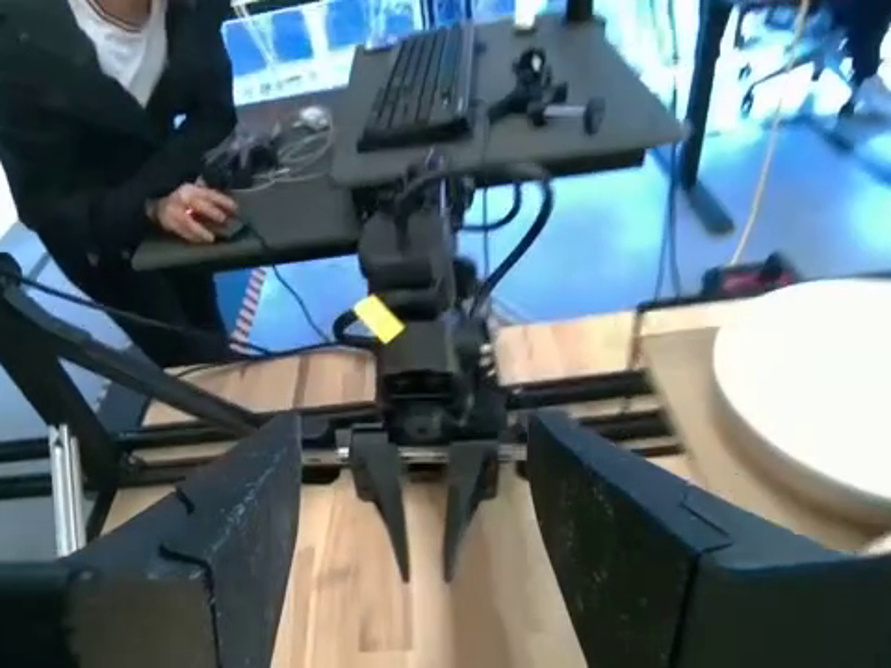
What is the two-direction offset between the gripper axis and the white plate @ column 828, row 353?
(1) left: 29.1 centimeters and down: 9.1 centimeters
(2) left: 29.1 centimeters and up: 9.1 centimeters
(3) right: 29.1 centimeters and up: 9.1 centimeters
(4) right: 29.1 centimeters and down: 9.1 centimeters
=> 4
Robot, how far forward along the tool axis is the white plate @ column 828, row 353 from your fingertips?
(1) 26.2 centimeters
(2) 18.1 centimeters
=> 1
